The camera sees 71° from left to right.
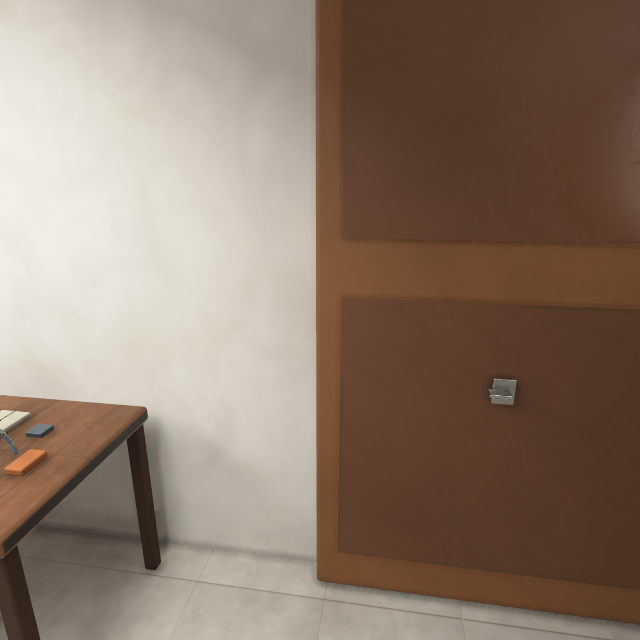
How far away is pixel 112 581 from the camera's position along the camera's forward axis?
6.887 ft

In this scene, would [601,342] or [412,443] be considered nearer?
[601,342]

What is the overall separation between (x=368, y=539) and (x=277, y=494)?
1.527 feet

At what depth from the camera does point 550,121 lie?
139.4 centimetres

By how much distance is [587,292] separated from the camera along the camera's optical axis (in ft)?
5.02

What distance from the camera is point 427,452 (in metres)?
1.80

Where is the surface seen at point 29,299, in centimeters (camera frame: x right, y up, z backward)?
(-131.7, 9.3, -202.9)

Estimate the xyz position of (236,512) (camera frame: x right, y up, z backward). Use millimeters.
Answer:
(-410, -946, -2198)

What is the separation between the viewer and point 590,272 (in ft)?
4.95

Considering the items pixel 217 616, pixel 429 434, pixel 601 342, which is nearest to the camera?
pixel 601 342

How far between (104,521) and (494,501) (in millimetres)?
1946

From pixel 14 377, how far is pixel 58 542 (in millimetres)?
899

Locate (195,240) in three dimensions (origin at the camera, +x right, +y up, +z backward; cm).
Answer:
(-50.7, 32.4, -182.3)

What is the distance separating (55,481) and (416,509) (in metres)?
1.37

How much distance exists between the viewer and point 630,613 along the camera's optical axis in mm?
1874

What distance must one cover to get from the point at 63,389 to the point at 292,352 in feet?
3.79

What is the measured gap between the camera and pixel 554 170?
1.43 metres

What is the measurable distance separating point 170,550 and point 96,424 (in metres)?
0.89

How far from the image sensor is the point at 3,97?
5.825ft

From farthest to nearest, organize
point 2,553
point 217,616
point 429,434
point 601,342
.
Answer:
point 217,616
point 429,434
point 601,342
point 2,553

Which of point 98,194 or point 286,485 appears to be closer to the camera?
point 98,194

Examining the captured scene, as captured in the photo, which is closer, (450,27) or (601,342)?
(450,27)

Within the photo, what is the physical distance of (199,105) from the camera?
1667mm
